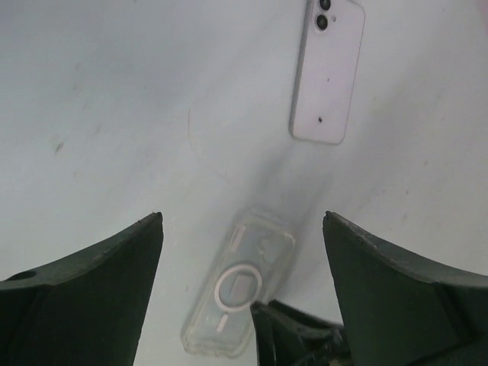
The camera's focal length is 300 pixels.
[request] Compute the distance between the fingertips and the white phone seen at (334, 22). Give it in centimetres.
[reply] 25.3 centimeters
